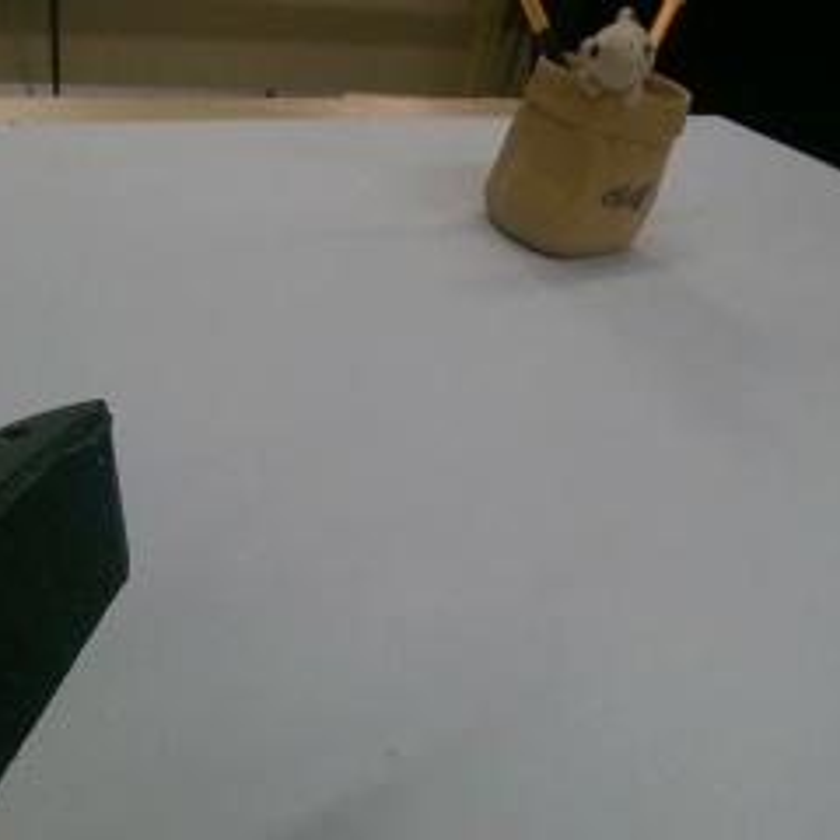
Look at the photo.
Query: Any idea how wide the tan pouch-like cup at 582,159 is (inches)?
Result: Around 3.0 in.
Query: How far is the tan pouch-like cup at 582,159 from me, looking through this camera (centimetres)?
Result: Around 33.4 cm.
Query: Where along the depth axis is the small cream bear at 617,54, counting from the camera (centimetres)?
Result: Around 30.5 cm.
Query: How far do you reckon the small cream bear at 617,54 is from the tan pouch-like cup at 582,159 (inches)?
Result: Around 1.8 in.
